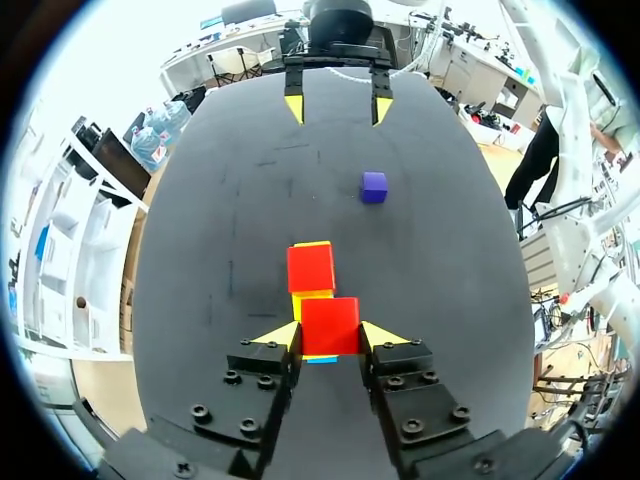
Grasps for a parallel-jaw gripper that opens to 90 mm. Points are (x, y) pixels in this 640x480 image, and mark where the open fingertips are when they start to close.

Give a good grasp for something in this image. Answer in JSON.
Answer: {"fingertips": [[354, 190], [390, 192]]}

